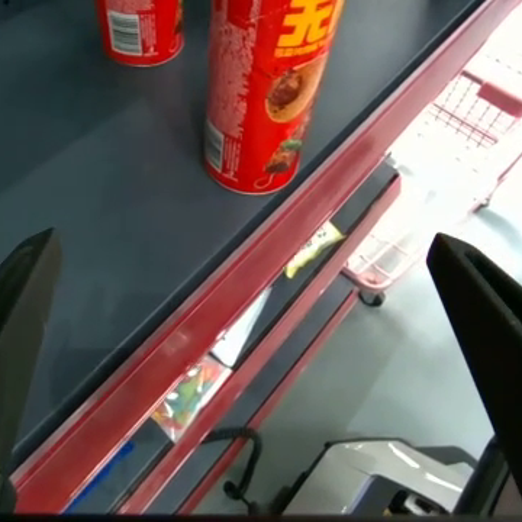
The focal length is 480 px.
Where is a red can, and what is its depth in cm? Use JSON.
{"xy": [141, 22], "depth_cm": 35.5}
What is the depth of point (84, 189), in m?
0.325
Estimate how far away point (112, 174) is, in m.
0.332
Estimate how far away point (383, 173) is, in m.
0.906
